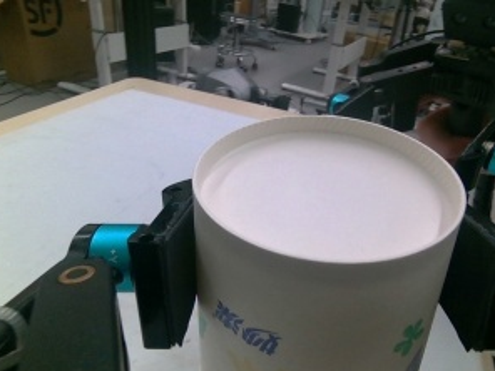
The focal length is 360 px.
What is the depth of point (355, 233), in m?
0.073
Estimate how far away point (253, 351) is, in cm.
7.8
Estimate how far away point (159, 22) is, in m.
2.447
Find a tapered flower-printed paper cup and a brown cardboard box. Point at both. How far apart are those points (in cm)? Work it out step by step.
Tapered flower-printed paper cup: at (330, 204), depth ≈ 8.0 cm
Brown cardboard box: at (42, 27), depth ≈ 210.2 cm
Difference in the image plane ≈ 171.5 cm
Depth difference = 210.2 - 8.0 = 202.2 cm
Total distance = √(difference in the image plane² + depth difference²) = √(171.5² + 202.2²) = 265.1 cm
